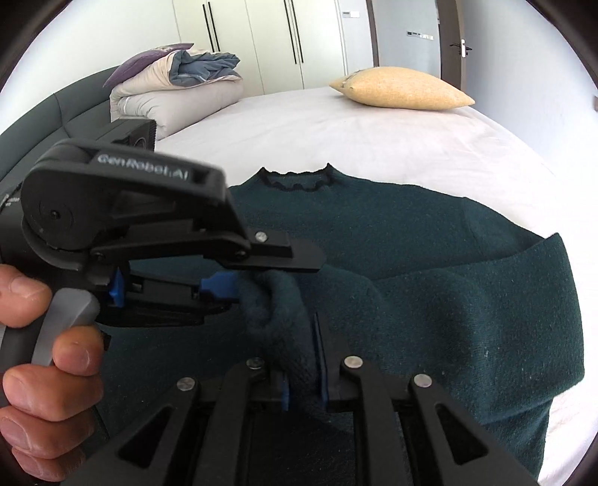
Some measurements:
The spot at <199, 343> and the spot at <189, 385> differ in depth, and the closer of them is the spot at <189, 385>.
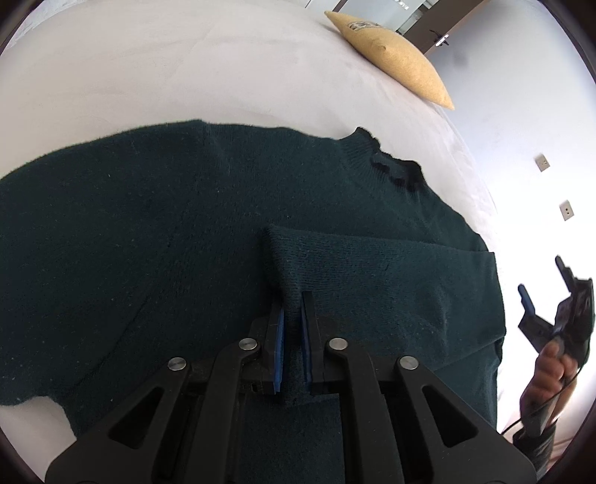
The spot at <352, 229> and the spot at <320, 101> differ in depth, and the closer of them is the spot at <352, 229>.
